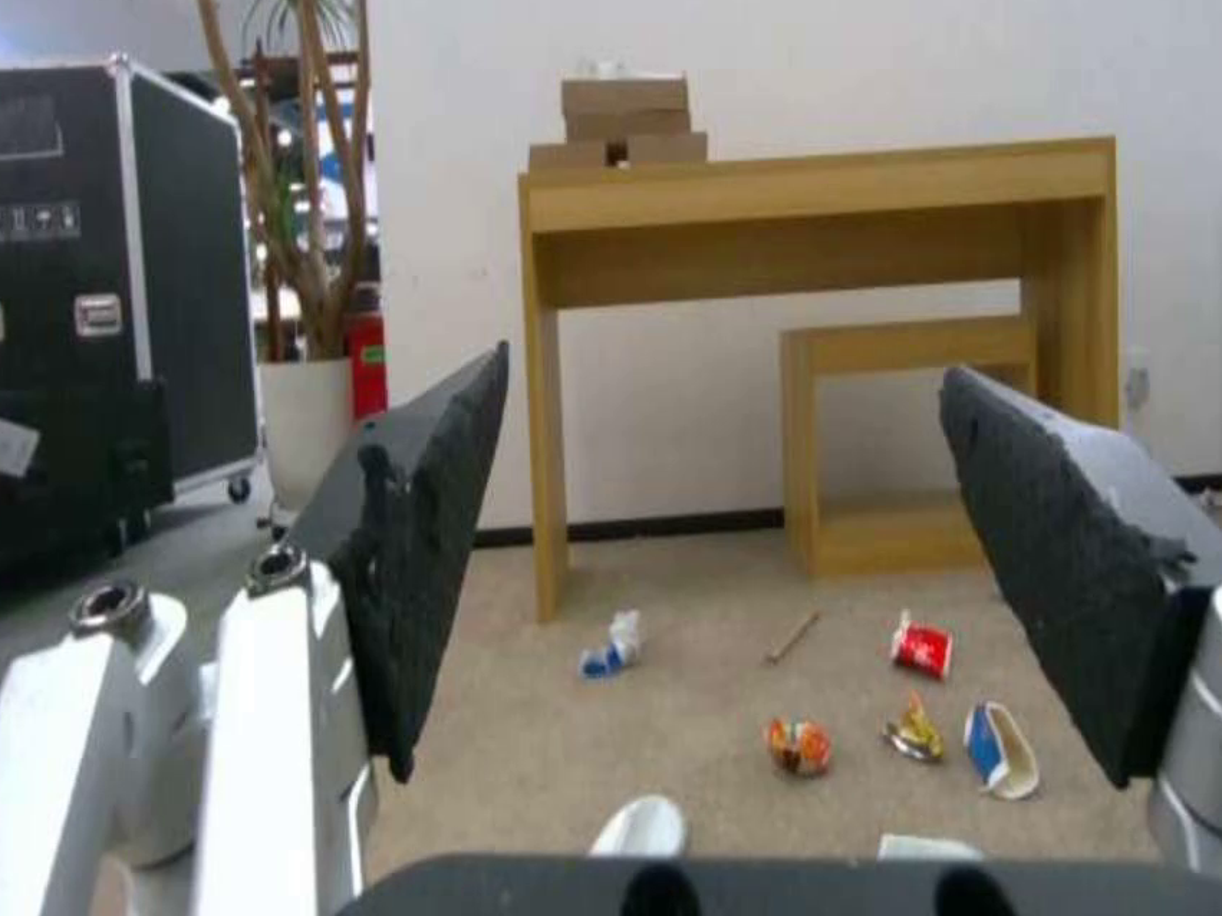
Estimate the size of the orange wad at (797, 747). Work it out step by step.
Physical span ~ 8.9 cm
Edges: (768, 747), (830, 747)
Span in the image = 830 - 768 = 62 px
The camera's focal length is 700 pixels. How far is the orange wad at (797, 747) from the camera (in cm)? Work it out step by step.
Distance from the camera = focal length * physical span / span in the image = 700 * 8.9 / 62 = 100.5 cm
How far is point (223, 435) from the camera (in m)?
2.851
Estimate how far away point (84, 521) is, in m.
2.008
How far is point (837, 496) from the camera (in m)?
2.186
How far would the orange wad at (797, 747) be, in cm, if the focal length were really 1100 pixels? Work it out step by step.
Distance from the camera = focal length * physical span / span in the image = 1100 * 8.9 / 62 = 157.9 cm
